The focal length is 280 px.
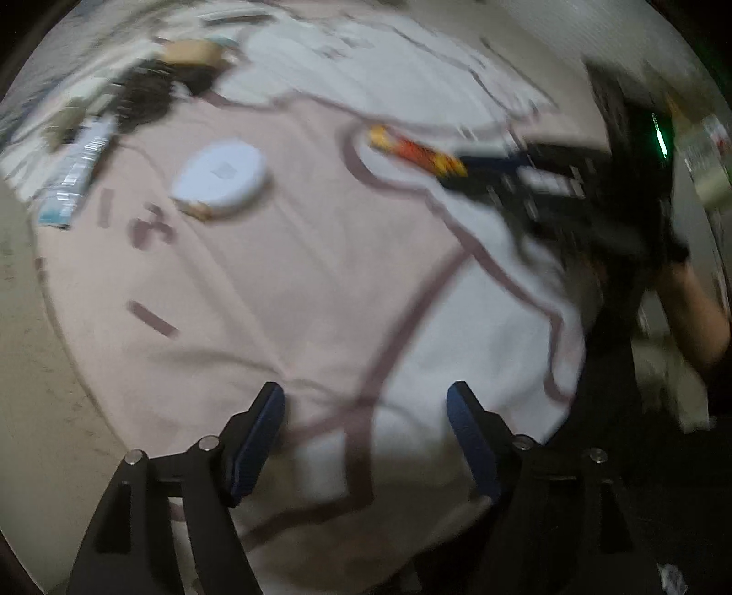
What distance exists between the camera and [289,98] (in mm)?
172

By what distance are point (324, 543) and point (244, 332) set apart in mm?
114

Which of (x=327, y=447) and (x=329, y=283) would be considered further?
(x=329, y=283)

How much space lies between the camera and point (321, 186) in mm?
157

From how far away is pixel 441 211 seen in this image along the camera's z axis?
16.8 cm

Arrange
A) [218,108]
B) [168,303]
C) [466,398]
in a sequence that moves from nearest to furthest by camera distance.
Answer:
[466,398] → [168,303] → [218,108]

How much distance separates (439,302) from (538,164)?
0.129 metres

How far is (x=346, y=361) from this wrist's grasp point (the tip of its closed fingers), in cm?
1.5

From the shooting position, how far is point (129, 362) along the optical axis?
109mm

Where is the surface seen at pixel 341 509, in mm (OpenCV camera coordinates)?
(-10, 94, 112)

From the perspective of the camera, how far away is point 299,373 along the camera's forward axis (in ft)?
0.418

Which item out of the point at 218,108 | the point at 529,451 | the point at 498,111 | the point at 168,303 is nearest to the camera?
the point at 529,451

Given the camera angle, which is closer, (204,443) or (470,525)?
(204,443)

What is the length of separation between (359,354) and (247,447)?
0.072 m

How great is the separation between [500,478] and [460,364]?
84 millimetres

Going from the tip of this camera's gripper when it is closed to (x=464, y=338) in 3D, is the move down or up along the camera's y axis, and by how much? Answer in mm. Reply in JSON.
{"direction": "up", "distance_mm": 22}

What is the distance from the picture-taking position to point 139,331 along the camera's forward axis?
0.114 meters

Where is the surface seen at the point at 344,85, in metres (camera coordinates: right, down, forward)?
(-0.017, -0.205, 0.190)

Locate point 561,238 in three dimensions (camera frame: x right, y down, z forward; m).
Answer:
(0.107, -0.041, 0.121)

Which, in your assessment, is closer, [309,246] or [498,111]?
[309,246]

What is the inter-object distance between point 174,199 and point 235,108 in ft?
0.316

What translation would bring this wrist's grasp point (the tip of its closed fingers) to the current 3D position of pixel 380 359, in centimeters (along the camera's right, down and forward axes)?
(0.9, -1.3, 0.5)

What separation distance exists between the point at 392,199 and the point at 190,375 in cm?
15.1

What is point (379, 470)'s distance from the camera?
0.121m

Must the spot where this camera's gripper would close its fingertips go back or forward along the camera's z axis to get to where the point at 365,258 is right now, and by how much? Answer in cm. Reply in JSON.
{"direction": "forward", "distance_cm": 2.0}

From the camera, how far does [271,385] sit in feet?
0.362

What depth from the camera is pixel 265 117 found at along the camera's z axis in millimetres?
163
